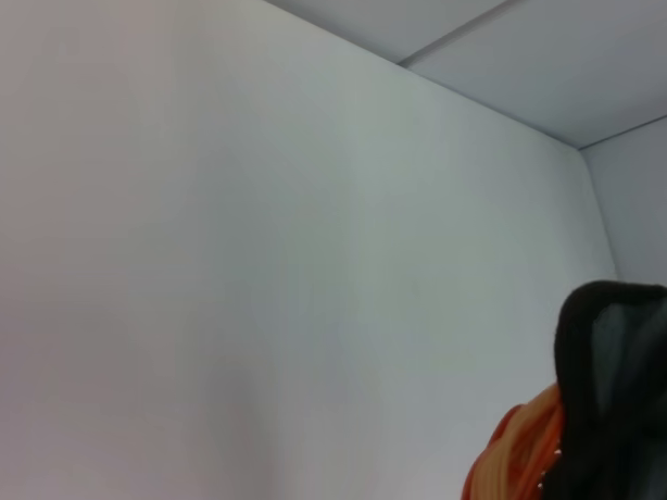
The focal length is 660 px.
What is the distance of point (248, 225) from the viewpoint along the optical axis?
35.3 centimetres

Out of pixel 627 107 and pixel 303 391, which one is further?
pixel 627 107

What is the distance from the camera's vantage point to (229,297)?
1.090ft

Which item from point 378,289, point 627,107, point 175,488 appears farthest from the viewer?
point 627,107

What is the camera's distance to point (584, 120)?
0.691 metres

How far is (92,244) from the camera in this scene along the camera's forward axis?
0.942ft

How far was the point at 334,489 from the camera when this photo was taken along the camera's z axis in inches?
13.79

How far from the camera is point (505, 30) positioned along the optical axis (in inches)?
19.50

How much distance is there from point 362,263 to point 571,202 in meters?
0.361

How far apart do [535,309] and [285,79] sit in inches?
11.92

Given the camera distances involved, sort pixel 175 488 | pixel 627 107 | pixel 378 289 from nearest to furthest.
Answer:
pixel 175 488 < pixel 378 289 < pixel 627 107

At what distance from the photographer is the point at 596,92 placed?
2.062 feet

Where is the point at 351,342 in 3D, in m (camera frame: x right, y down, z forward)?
(0.010, 0.055, 0.389)

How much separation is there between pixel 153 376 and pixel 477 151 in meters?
0.364

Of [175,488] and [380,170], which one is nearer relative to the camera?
[175,488]

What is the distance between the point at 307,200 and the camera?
39.2cm

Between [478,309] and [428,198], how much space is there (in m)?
0.093

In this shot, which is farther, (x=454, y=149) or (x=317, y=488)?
(x=454, y=149)

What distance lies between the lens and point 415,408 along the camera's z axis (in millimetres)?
416

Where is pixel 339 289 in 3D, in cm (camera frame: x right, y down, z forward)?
(0.4, 2.4, 39.3)

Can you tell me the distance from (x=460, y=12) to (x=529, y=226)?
0.719 ft

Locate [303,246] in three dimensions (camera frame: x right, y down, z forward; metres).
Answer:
(-0.017, -0.002, 0.379)

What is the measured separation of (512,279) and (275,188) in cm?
26.2
